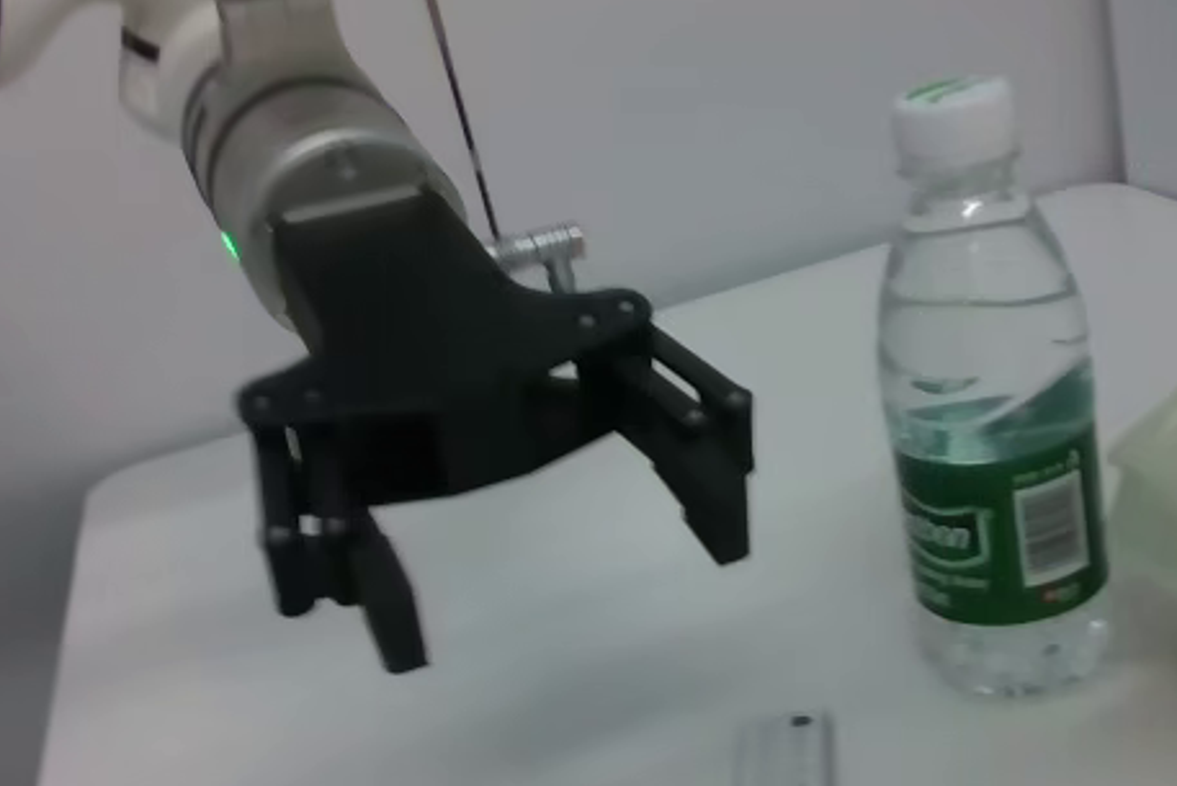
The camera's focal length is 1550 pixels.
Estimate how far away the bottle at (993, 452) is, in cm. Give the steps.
True span ≈ 17.8 cm
Edge pixels: (957, 81), (1018, 694)
Span in pixels = √((1018 - 957)² + (694 - 81)²) = 616 px
Distance = focal length × true span / span in pixels = 1550 × 17.8 / 616 = 44.8 cm
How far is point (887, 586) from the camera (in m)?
0.55
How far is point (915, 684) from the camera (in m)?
0.49
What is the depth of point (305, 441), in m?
0.34
